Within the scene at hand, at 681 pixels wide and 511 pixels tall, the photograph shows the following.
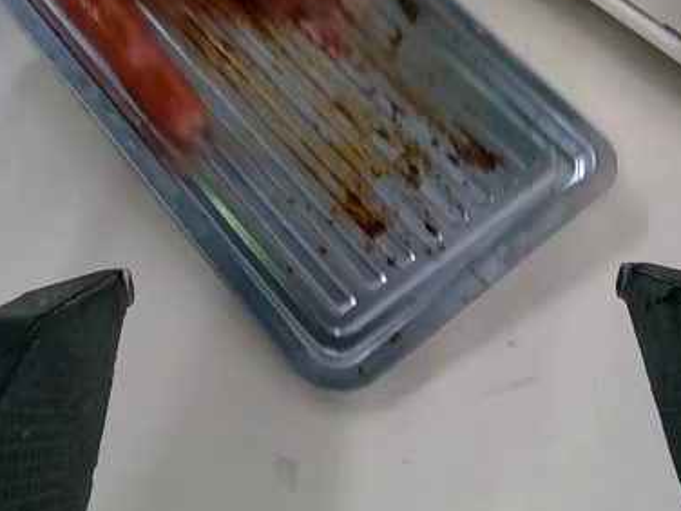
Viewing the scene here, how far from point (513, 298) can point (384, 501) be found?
0.270 feet

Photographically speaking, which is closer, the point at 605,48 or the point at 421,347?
the point at 421,347

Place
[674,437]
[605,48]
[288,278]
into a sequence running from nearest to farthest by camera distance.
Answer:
1. [674,437]
2. [288,278]
3. [605,48]

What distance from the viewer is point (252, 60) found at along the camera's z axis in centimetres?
27.5

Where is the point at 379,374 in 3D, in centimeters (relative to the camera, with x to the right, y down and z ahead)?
(1.2, 3.5, 21.5)

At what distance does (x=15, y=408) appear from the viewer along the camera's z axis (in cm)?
6.9

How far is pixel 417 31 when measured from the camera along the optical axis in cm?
29.2

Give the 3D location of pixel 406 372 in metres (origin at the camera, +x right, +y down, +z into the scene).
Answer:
(0.021, 0.036, 0.223)

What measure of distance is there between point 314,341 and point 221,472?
45 millimetres

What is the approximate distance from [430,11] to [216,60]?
9.4 centimetres

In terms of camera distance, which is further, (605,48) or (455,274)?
(605,48)

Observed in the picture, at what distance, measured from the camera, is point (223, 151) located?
0.250m

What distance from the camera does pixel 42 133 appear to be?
0.908 ft

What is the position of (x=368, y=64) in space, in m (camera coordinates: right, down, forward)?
(0.011, -0.076, 0.281)

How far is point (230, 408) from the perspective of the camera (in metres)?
0.212

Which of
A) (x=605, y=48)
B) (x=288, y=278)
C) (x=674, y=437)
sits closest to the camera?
(x=674, y=437)

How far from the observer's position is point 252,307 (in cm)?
21.9

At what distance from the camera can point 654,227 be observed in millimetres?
266

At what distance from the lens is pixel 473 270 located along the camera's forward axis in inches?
9.45

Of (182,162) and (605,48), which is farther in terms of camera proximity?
(605,48)

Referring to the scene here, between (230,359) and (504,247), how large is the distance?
100mm

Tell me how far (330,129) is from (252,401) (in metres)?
0.104

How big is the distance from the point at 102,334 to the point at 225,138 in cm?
17.0
